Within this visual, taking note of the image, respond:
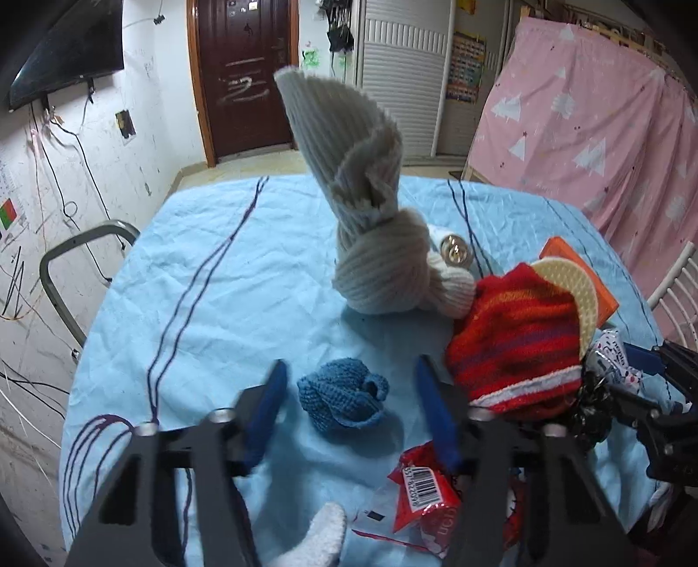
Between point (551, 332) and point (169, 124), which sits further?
point (169, 124)

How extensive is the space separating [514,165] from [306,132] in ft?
5.34

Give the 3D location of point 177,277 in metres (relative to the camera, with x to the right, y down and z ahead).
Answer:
(-0.127, -0.015, 0.166)

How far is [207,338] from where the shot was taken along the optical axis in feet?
0.45

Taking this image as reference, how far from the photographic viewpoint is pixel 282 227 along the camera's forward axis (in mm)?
205

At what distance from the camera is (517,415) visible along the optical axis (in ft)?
0.32

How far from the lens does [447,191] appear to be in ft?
0.85

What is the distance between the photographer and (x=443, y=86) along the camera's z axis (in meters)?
1.50

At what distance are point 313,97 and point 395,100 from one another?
2.02m

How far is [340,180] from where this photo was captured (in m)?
0.11

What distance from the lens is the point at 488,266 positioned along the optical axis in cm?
18.8

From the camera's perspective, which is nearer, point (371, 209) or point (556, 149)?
point (371, 209)

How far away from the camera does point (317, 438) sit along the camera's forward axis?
0.354 feet

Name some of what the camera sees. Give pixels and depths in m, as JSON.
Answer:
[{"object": "crinkled red wrapper", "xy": [425, 493], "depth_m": 0.068}]

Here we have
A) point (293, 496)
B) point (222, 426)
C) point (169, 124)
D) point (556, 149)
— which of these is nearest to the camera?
point (222, 426)

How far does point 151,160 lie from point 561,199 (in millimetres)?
2551

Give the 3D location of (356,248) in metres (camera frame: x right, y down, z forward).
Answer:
(0.003, -0.022, 0.121)
